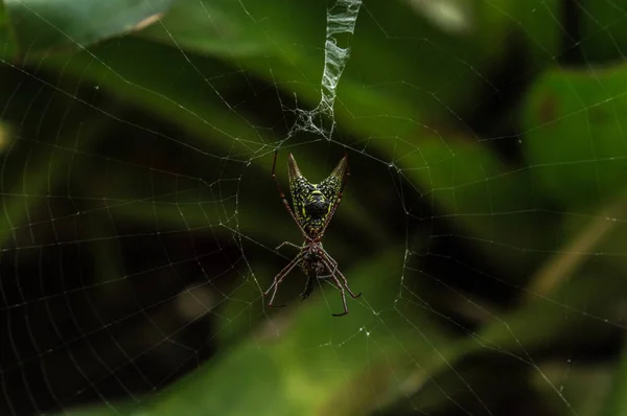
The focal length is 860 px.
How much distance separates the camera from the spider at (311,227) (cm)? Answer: around 9.4 cm
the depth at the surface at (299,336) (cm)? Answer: around 8.1 cm
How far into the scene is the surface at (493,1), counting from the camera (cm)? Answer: around 7.8 cm
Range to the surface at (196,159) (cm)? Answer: around 8.7 cm
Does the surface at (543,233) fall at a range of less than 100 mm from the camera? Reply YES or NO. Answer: YES
